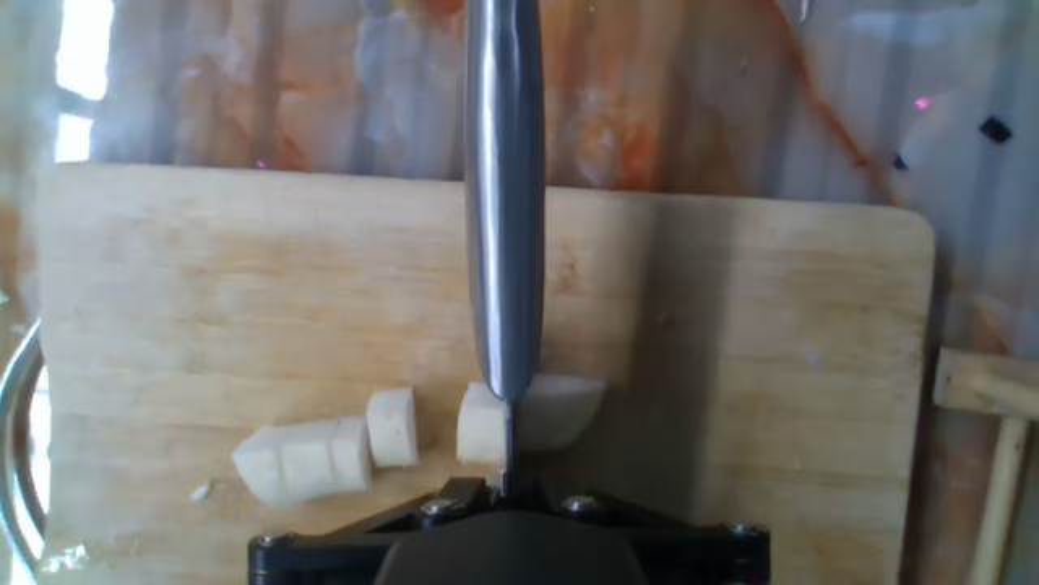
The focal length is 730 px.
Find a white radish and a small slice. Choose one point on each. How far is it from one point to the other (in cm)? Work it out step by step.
White radish: at (392, 403), depth ≈ 25.7 cm
Small slice: at (351, 455), depth ≈ 25.2 cm
Offset across the image ≈ 2.1 cm
Depth offset = 25.7 − 25.2 = 0.5 cm
Straight-line distance = √(offset across the image² + depth offset²) = √(2.1² + 0.5²) = 2.2 cm
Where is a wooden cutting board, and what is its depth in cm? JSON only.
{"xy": [257, 293], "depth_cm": 27.7}
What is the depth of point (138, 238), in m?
0.278
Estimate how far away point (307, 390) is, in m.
0.279
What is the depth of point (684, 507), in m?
0.274
